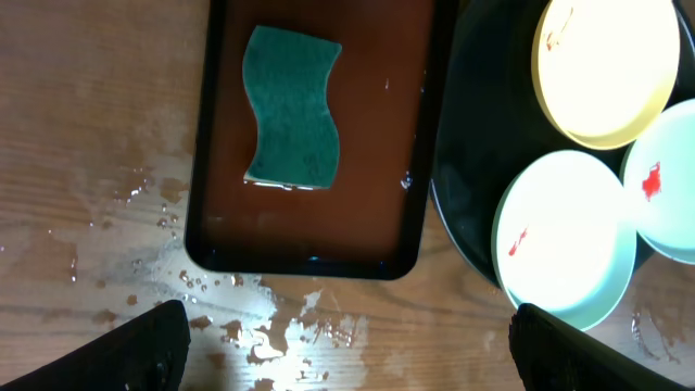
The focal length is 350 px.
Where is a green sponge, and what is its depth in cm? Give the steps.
Pixel: (290, 59)
Edge pixels: (290, 184), (291, 31)
Size in the image = sqrt((291 - 290)**2 + (184 - 31)**2) = 153 px
Physical size ~ 11.7 cm
Depth = focal length * physical size / size in the image = 350 * 11.7 / 153 = 26.8 cm
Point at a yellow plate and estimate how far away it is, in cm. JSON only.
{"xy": [606, 41], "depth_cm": 37.2}
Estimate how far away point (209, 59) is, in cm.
26.1
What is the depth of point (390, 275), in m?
0.325
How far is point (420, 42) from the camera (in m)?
0.318
